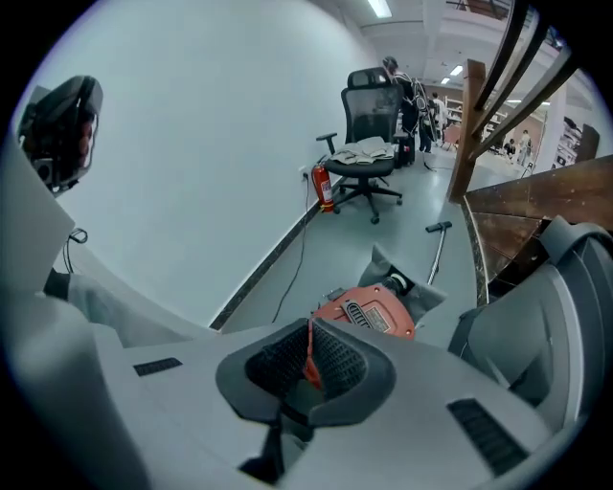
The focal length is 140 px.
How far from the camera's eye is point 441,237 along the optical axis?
87.9 centimetres

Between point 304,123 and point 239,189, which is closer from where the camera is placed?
point 239,189

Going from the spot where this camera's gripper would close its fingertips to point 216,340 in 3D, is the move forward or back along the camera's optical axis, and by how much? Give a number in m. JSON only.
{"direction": "back", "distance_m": 0.046}

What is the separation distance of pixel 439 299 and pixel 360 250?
707 mm

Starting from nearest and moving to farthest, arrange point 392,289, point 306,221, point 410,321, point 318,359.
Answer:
point 318,359
point 410,321
point 392,289
point 306,221

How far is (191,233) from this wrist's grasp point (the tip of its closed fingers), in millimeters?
757

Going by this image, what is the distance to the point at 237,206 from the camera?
2.516ft

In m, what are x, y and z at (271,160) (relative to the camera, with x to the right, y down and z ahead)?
(-0.248, -0.575, 0.860)

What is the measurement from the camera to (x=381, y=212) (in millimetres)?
1251

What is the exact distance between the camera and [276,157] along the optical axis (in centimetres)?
88.0

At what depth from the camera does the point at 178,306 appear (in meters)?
0.578

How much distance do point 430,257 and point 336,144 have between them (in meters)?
1.444

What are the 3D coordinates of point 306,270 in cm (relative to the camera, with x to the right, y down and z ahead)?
(-1.4, 16.4, 100.2)

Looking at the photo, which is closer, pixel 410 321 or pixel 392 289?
pixel 410 321

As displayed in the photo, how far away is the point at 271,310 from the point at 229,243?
48.0 centimetres

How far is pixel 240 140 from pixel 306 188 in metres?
0.668

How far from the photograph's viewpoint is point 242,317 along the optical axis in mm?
840

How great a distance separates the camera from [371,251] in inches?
39.25

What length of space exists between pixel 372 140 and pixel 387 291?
1.291 metres

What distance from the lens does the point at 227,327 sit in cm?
80.0

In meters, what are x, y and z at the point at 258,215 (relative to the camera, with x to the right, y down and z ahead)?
(-0.331, -0.203, 0.901)

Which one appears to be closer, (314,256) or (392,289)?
(392,289)

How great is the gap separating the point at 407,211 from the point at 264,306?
1.447 m

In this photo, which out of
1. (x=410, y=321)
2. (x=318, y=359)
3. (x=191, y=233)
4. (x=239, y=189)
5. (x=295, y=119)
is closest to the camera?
(x=318, y=359)

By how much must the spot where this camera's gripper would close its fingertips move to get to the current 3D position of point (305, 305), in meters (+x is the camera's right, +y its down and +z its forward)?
(-0.017, 0.300, 0.725)

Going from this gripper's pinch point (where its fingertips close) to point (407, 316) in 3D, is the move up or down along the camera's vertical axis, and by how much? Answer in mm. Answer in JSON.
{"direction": "down", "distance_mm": 111}

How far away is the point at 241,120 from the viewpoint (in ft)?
2.020
